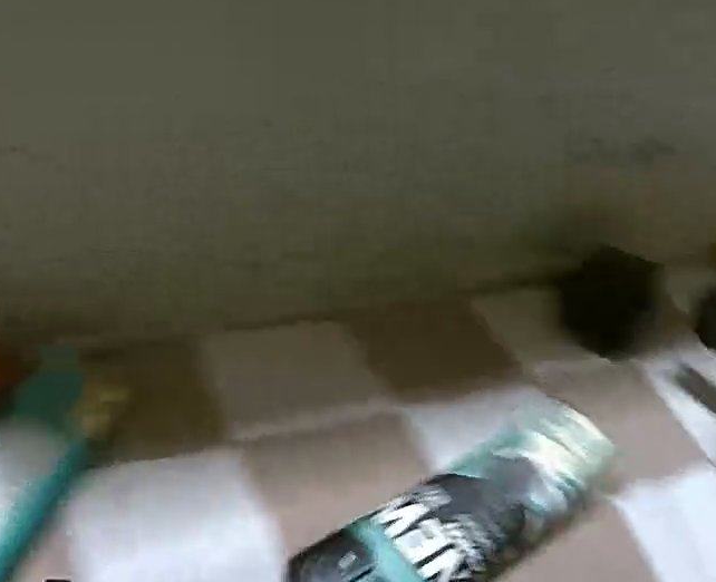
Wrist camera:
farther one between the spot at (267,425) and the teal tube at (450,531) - The spot at (267,425)
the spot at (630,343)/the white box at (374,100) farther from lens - The spot at (630,343)
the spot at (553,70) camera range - 6.0 inches
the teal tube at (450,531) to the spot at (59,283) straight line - 3.8 inches
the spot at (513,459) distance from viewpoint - 5.5 inches
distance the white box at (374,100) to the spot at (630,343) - 4.2 inches
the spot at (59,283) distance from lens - 5.5 inches
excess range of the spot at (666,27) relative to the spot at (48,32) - 2.0 inches
